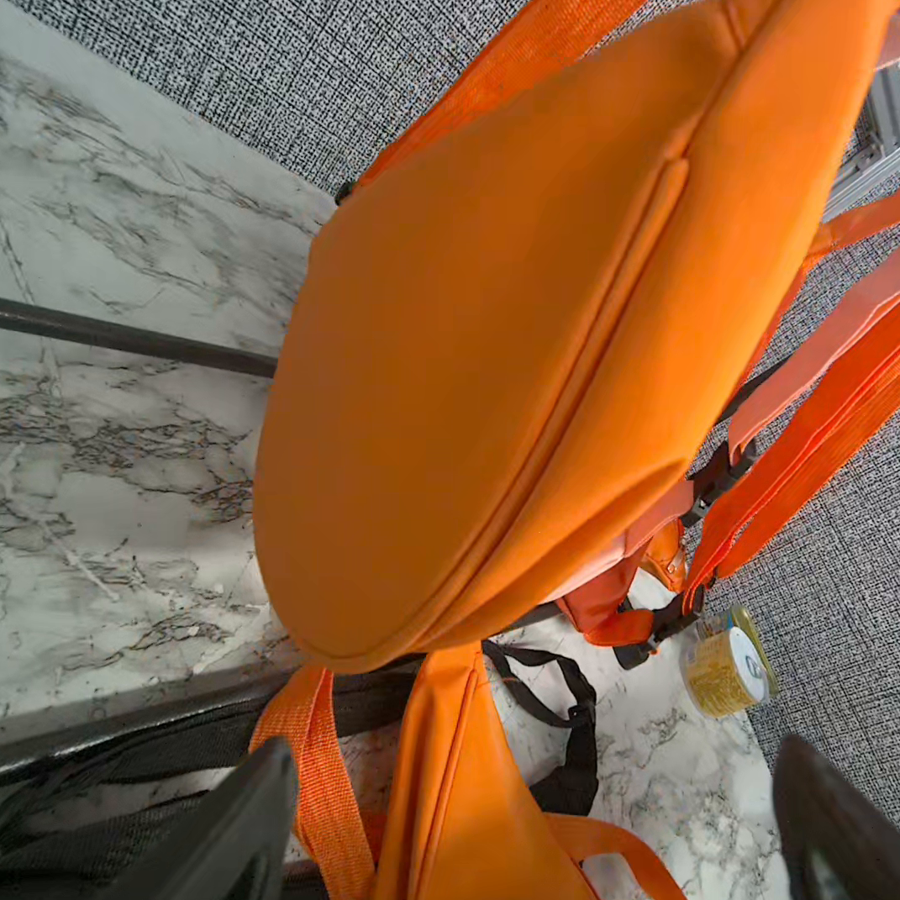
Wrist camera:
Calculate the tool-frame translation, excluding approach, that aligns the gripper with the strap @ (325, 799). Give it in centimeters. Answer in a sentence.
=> Aligning the claw with the strap @ (325, 799) in the gripper's frame takes 8.8 cm left and 15.5 cm down.
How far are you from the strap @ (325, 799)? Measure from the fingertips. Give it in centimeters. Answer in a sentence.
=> The gap between the jaw tips and the strap @ (325, 799) is about 20.1 cm.
